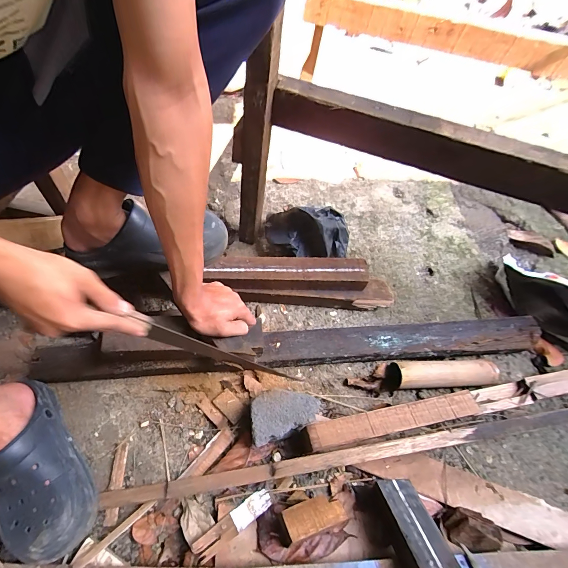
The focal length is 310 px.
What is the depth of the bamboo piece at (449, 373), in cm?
57.5
